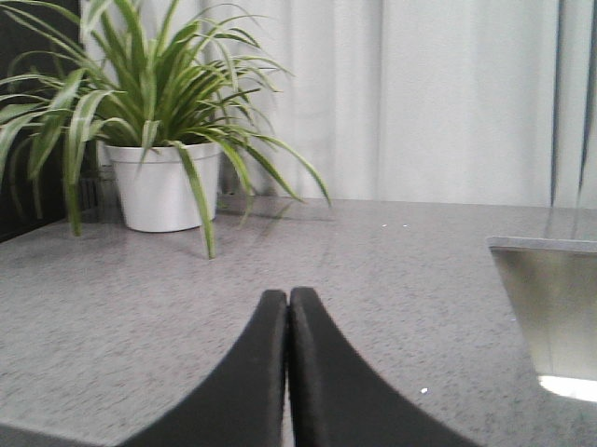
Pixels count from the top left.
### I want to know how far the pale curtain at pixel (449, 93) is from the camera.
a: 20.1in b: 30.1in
b

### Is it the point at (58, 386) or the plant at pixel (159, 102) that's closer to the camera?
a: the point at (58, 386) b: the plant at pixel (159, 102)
a

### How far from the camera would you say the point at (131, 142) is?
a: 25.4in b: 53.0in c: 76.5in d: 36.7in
a

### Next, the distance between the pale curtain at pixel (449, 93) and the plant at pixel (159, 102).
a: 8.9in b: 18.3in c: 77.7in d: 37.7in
b

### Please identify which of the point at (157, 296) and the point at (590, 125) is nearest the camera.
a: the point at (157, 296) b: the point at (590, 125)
a

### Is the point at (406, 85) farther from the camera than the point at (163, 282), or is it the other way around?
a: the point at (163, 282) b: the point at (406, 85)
b

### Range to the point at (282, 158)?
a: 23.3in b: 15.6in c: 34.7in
c

